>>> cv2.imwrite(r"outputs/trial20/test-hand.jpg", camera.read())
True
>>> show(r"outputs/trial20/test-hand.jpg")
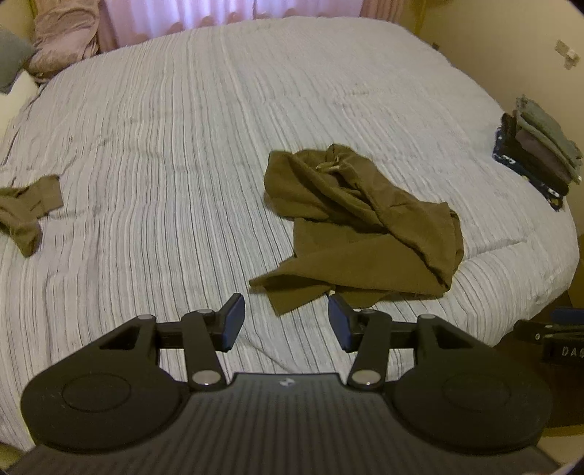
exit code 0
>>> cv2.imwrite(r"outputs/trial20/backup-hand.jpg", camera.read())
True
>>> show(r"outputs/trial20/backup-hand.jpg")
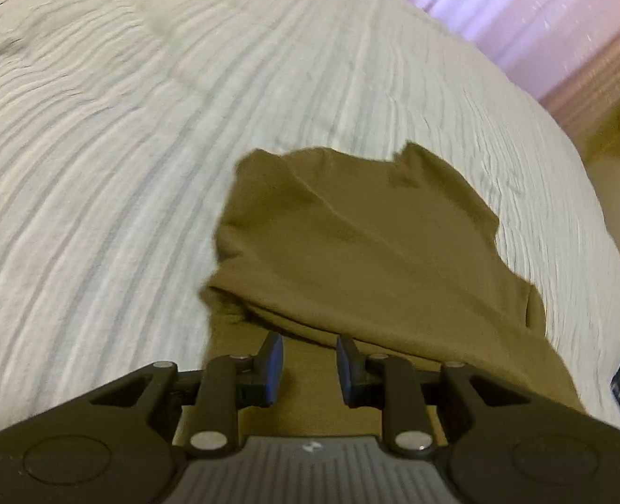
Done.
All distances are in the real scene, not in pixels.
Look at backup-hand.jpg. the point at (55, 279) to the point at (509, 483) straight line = 224 millimeters
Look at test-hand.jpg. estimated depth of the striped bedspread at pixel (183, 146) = 536 millimeters
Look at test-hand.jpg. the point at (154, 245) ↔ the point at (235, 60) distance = 644 millimeters
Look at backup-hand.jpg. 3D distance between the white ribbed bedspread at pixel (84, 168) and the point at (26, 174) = 46 millimeters
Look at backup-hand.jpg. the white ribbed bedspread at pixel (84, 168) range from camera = 204 millimeters
